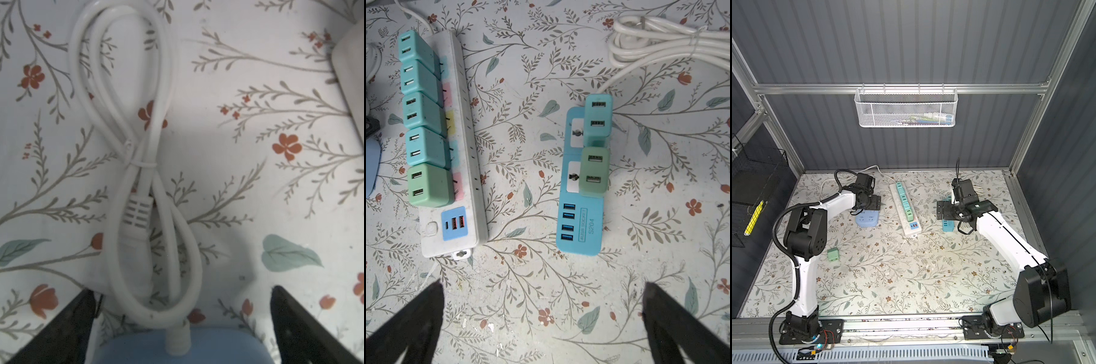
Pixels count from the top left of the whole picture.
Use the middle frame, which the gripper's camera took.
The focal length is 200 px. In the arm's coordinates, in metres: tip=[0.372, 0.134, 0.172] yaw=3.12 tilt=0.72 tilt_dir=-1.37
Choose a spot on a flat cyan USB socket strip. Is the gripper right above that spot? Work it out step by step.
Flat cyan USB socket strip: at (591, 226)
Spot straight below the gripper: (567, 252)
Error right in the picture ~ 0.029 m
Error up in the picture ~ 0.029 m
Picture right, in the arm's axes = (cos(yaw), sin(yaw)) = (cos(3.12), sin(3.12)) = (-1.000, 0.022)
Picture up, in the arm's axes = (-sin(yaw), cos(yaw)) = (-0.022, -1.000)
Move = error right * picture right + error up * picture up = 0.029 * (-1.000, 0.022) + 0.029 * (-0.022, -1.000) = (-0.030, -0.028) m
New position = tip + move = (0.372, 0.134) + (-0.030, -0.028) = (0.342, 0.106) m
Distance to move = sqrt((-0.030)**2 + (-0.028)**2) = 0.041 m
Lined up (within 0.02 m)? 0.041 >= 0.02, so no
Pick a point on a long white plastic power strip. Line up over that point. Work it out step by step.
Long white plastic power strip: at (468, 126)
Spot straight below the gripper: (567, 252)
Error right in the picture ~ -0.130 m
Error up in the picture ~ 0.159 m
Picture right, in the arm's axes = (cos(yaw), sin(yaw)) = (cos(3.12), sin(3.12)) = (-1.000, 0.022)
Picture up, in the arm's axes = (-sin(yaw), cos(yaw)) = (-0.022, -1.000)
Move = error right * picture right + error up * picture up = -0.130 * (-1.000, 0.022) + 0.159 * (-0.022, -1.000) = (0.127, -0.162) m
New position = tip + move = (0.372, 0.134) + (0.127, -0.162) = (0.499, -0.028) m
Distance to move = sqrt(0.127**2 + (-0.162)**2) = 0.206 m
Lined up to begin with (within 0.02 m)? 0.206 >= 0.02, so no
